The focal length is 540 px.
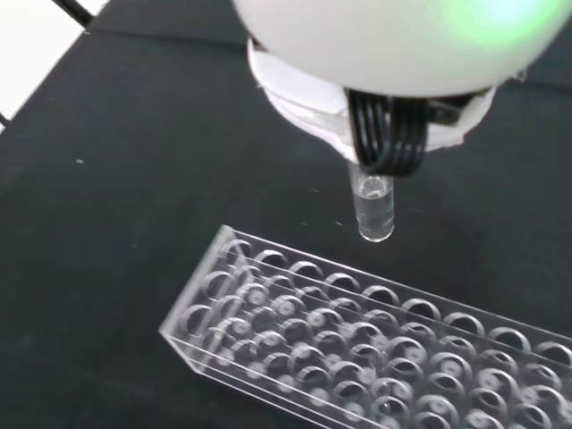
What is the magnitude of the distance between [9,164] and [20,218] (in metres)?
0.069

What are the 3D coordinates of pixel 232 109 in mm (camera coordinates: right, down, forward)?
(-52, -100, 514)

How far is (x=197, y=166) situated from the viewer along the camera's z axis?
48.0 cm

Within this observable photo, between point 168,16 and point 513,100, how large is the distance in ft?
1.217

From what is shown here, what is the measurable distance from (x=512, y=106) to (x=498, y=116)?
16 mm

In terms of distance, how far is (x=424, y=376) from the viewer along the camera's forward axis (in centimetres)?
35.3

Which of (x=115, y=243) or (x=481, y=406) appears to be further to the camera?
(x=115, y=243)

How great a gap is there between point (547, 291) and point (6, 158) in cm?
47.5

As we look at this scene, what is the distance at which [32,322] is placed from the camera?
1.368 ft

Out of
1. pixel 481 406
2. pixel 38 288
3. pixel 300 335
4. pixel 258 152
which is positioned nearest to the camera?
pixel 481 406

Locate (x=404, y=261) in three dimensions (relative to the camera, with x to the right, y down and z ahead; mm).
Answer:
(85, 34, 403)

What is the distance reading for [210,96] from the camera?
52.8 centimetres

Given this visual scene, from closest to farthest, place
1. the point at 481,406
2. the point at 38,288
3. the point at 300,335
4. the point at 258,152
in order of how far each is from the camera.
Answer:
the point at 481,406, the point at 300,335, the point at 38,288, the point at 258,152

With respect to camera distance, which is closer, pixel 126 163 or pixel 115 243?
pixel 115 243

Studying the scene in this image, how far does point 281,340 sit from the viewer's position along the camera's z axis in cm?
37.9

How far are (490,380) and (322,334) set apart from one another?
0.110 metres

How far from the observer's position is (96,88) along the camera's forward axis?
556 millimetres

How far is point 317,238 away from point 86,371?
0.193 metres

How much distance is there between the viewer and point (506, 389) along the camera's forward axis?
0.342 meters

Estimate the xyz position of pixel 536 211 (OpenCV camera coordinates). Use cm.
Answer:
(18.5, -0.3, 41.0)

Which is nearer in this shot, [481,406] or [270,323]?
[481,406]

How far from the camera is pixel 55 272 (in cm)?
43.9

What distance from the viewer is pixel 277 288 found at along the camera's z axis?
398 millimetres
